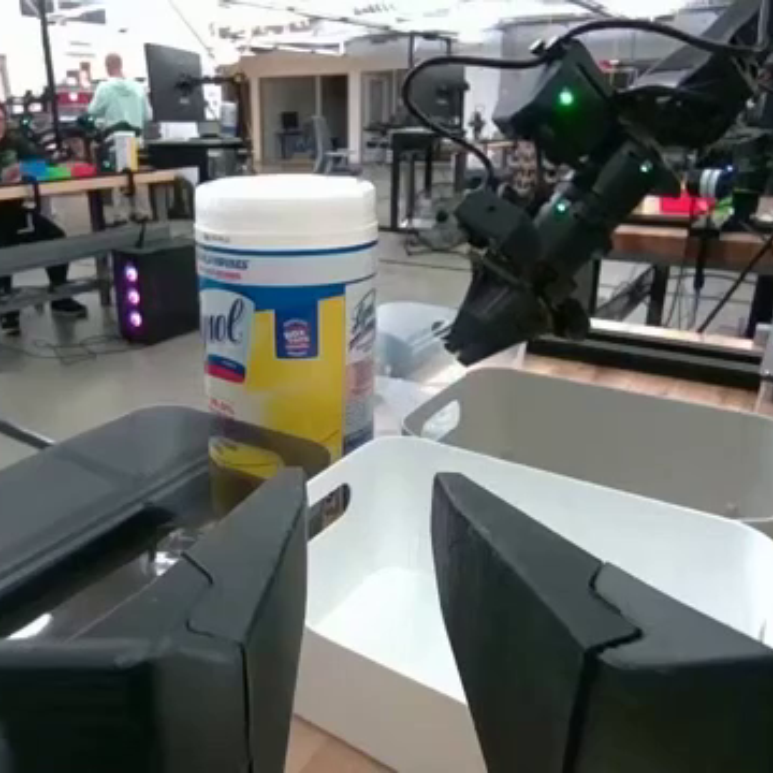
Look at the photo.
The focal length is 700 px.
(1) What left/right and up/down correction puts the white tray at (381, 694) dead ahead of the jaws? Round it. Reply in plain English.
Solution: Correction is 1 centimetre to the right and 14 centimetres down.
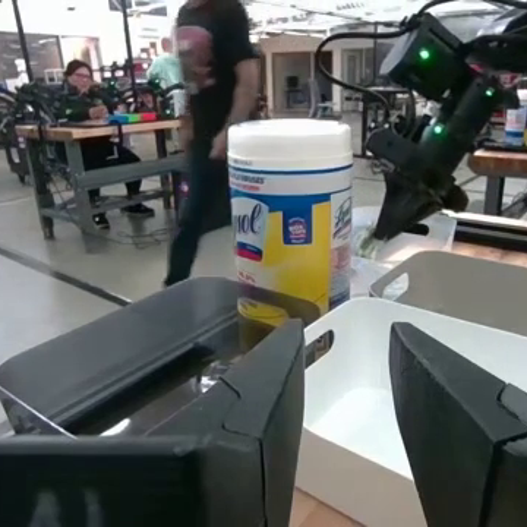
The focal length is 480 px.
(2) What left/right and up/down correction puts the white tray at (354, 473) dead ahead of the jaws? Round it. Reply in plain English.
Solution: Correction is 1 centimetre to the right and 14 centimetres down.
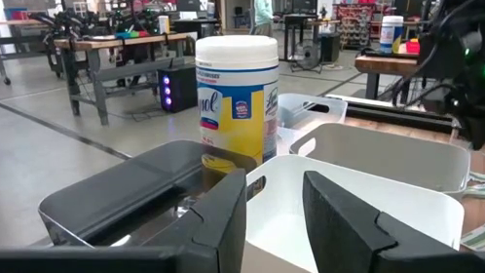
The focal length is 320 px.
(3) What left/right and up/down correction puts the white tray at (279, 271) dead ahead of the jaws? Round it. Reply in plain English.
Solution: Correction is 1 centimetre to the right and 14 centimetres down.
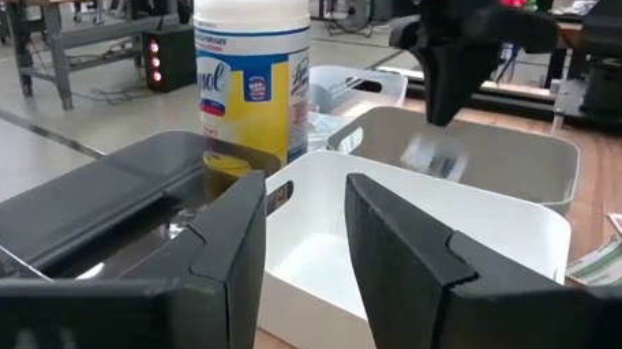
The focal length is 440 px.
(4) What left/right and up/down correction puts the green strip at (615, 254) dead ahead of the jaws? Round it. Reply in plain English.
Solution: Correction is 28 centimetres to the right and 17 centimetres down.
